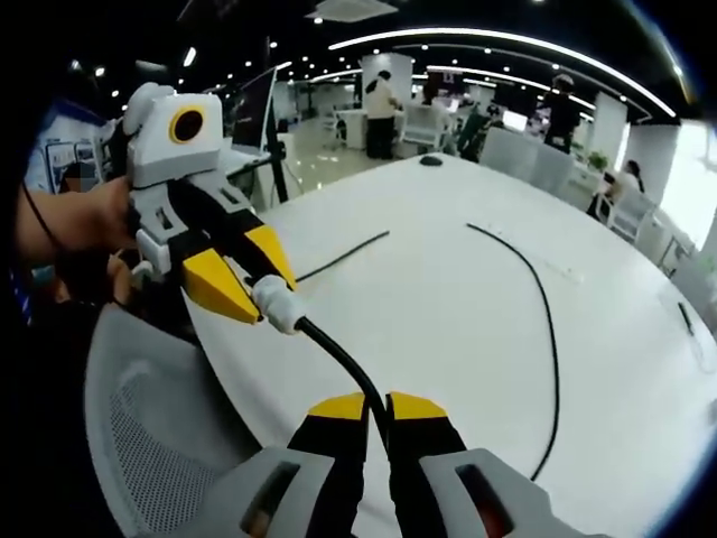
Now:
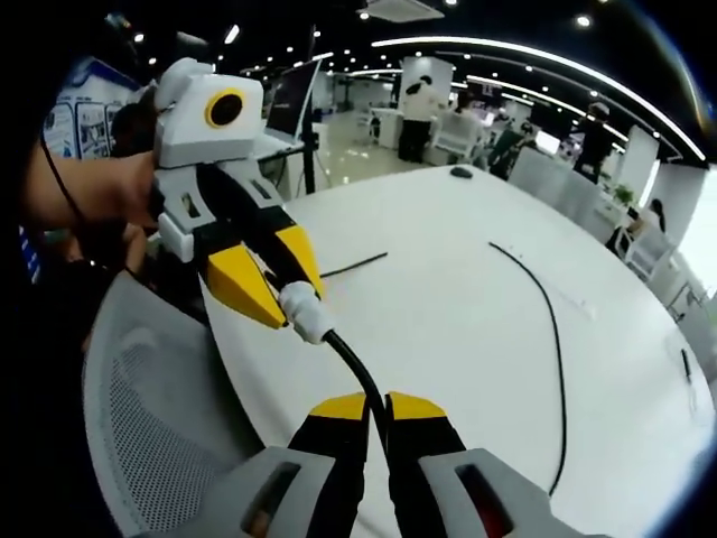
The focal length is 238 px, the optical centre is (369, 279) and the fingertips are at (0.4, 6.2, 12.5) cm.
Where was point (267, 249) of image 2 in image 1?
[238, 250]
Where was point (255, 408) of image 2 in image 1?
[251, 413]
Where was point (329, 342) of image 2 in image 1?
[305, 331]
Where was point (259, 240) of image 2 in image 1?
[230, 243]
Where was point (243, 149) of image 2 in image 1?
[209, 161]
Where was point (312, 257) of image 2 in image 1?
[281, 252]
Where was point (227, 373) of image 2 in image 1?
[220, 383]
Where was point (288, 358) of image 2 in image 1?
[280, 361]
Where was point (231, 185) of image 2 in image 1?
[200, 196]
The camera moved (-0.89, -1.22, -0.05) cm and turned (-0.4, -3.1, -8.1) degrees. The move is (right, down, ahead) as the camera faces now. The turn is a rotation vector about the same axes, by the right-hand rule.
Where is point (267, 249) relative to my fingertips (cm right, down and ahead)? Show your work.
Match in image 1: (238, 250)
Lens distortion: too large to triangulate
Depth ~ 13.7 cm
Right of the camera ~ -6.3 cm
Down from the camera ~ -1.9 cm
Offset = (right, down, depth) - fingertips = (-6.3, -1.9, 13.7) - (0.4, 6.2, 12.5) = (-6.7, -8.1, 1.2) cm
Would the fingertips close on that exact spot? no
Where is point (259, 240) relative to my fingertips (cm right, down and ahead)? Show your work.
Match in image 1: (230, 243)
Lens distortion: too large to triangulate
Depth ~ 13.8 cm
Right of the camera ~ -7.0 cm
Down from the camera ~ -2.5 cm
Offset = (right, down, depth) - fingertips = (-7.0, -2.5, 13.8) - (0.4, 6.2, 12.5) = (-7.4, -8.7, 1.3) cm
Would the fingertips close on that exact spot? no
